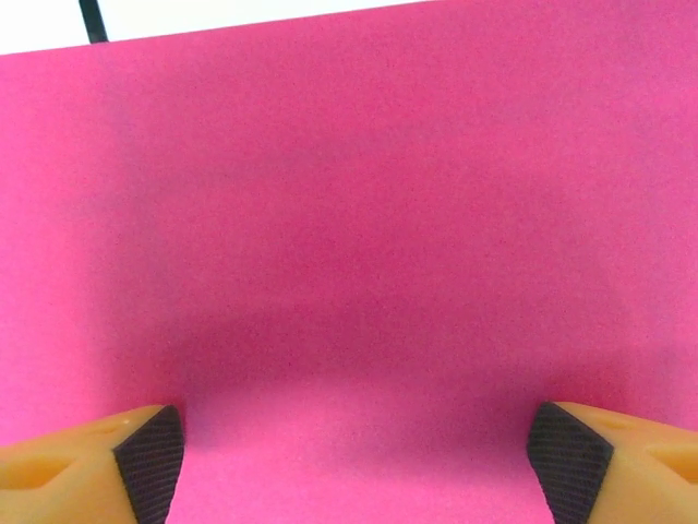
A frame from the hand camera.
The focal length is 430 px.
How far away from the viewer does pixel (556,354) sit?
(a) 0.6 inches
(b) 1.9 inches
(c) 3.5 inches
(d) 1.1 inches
c

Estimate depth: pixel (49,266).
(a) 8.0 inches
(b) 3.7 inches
b

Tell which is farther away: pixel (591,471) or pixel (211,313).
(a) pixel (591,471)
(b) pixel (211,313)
b

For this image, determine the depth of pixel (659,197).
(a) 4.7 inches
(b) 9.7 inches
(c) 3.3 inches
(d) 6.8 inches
c

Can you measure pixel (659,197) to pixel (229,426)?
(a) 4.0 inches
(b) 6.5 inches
a

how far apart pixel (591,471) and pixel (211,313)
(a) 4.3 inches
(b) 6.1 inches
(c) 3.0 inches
c

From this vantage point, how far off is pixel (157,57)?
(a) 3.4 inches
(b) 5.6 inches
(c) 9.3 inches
a

